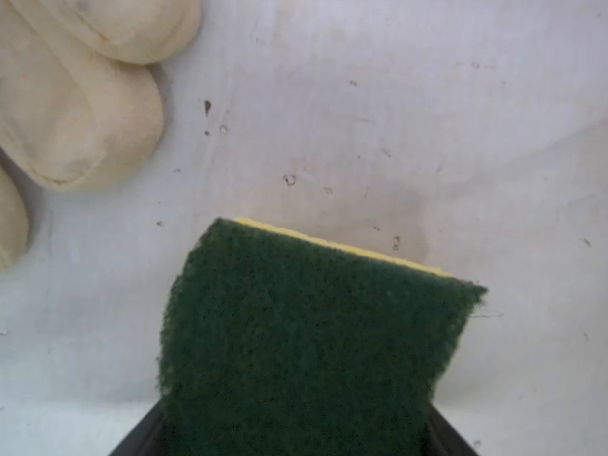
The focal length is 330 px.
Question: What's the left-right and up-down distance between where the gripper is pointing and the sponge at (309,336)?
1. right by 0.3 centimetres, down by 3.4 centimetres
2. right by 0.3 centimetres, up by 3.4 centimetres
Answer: 2

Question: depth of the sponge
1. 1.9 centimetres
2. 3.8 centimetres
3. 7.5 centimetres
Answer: 3

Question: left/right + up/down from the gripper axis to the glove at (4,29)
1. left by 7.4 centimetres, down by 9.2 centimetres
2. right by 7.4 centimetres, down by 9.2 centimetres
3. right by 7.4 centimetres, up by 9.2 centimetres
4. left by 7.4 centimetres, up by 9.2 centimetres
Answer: 4

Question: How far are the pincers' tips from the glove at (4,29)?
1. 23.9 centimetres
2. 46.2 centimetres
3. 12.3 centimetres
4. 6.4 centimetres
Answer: 3

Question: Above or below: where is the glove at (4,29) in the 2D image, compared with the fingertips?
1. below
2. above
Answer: 2

